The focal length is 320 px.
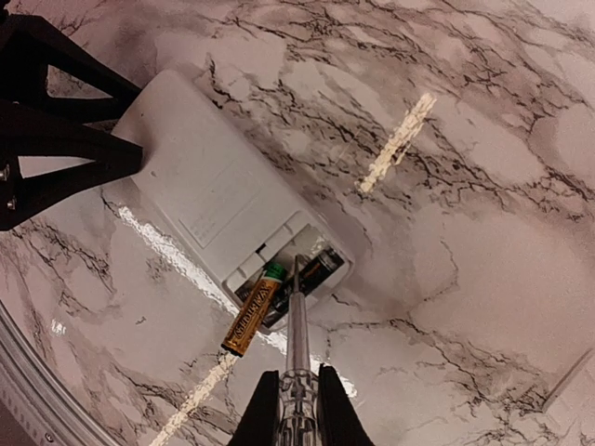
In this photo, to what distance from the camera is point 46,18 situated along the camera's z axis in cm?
17.7

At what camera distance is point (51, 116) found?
9.3 cm

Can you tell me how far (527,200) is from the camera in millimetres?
125

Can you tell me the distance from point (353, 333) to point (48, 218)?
0.20 m

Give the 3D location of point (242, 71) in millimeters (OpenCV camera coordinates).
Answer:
(-24, -75, 148)

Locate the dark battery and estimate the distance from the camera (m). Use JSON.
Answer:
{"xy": [323, 268], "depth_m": 0.131}

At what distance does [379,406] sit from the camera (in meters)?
0.14

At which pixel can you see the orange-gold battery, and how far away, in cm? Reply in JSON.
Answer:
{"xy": [252, 311], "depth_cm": 12.6}

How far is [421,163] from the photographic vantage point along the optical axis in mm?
135

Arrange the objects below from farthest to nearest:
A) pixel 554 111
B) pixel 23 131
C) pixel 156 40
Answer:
pixel 156 40, pixel 554 111, pixel 23 131

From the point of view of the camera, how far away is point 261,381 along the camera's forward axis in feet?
0.27

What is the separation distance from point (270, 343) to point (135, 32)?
0.645ft

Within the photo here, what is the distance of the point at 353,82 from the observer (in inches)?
5.46

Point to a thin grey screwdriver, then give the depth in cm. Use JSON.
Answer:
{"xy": [297, 339], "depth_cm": 10.2}

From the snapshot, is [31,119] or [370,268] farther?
[370,268]

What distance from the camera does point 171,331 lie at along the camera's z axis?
6.27 inches

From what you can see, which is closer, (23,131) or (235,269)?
(23,131)

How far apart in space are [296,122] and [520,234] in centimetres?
12.1

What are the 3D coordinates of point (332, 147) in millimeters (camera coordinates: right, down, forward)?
(19, -33, 142)

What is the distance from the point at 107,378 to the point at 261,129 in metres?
0.18
